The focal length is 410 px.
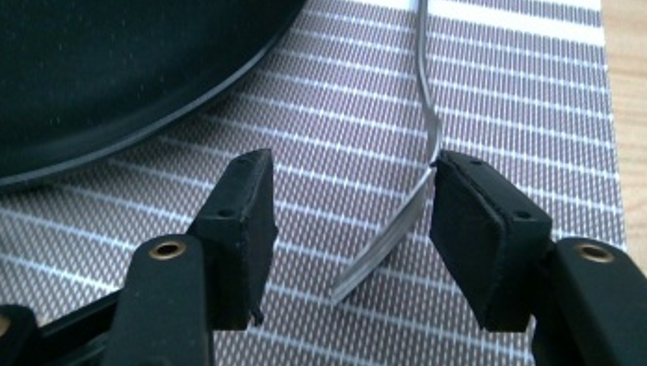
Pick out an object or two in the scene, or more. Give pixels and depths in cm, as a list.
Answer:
- plate (86, 49): 14.7 cm
- fork (411, 197): 12.5 cm

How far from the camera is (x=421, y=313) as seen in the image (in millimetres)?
112

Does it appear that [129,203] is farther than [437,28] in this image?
No

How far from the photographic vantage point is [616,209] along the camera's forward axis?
0.127 meters

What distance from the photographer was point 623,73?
0.504ft

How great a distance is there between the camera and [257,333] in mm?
110

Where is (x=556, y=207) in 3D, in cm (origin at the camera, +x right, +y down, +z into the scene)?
(7.3, 0.8, 12.7)

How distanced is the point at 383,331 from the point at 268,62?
105 mm

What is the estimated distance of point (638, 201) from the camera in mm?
128

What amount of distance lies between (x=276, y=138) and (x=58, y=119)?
71mm

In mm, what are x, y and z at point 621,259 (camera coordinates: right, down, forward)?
(48, 12, 66)

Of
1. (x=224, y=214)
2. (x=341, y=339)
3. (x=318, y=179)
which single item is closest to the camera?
(x=224, y=214)

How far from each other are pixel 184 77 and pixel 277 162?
42 millimetres

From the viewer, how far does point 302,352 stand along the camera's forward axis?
0.108 meters

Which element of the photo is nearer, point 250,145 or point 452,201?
point 452,201

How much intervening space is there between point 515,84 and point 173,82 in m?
0.123

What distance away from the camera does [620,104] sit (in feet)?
0.480

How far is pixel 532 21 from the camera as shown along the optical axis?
16.6cm
